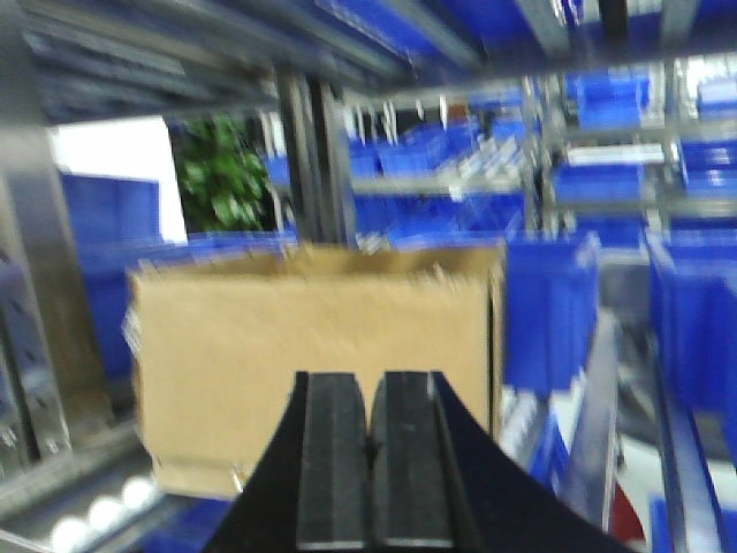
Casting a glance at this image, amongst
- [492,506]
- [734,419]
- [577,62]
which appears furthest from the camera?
[577,62]

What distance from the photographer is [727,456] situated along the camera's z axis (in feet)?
1.885

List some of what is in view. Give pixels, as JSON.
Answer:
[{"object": "cardboard box", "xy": [310, 365]}]

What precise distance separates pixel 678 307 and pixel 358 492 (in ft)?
2.327

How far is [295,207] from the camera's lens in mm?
1015

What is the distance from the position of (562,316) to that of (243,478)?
42.9cm

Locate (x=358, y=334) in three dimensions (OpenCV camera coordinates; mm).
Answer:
(-7, 61, 453)

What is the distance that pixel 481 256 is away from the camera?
2.233 ft

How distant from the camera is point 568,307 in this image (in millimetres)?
711

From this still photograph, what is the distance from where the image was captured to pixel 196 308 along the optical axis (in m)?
0.484

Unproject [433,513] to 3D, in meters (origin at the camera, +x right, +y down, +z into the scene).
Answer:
(0.009, 0.036, 0.081)

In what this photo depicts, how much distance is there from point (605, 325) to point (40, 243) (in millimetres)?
908

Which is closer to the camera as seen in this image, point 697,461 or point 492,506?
point 492,506

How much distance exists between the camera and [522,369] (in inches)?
29.17

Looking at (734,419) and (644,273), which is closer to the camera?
(734,419)

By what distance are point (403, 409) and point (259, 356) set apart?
1.283 feet

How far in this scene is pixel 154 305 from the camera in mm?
490

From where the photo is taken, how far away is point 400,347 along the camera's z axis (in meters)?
0.446
